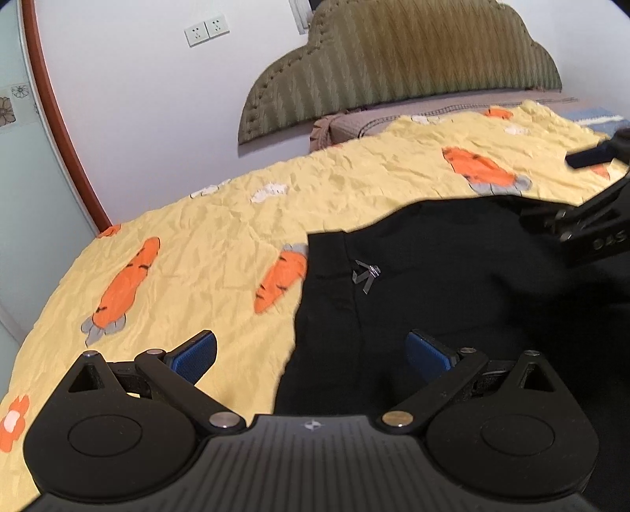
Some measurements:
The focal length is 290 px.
How much further from the camera does the spot at pixel <202, 280> appear to be than the spot at pixel <410, 274> in cm? Digits only.
9.0
Work out which of the spot at pixel <412, 47> and the spot at pixel <456, 154> is closer to the camera.
spot at pixel <456, 154>
Okay, the spot at pixel <87, 149> versus the spot at pixel <278, 230>: which one's closer to the camera?
spot at pixel <278, 230>
Depth to the spot at pixel <158, 162>, please. Measure in cm. Digits only.
109.5
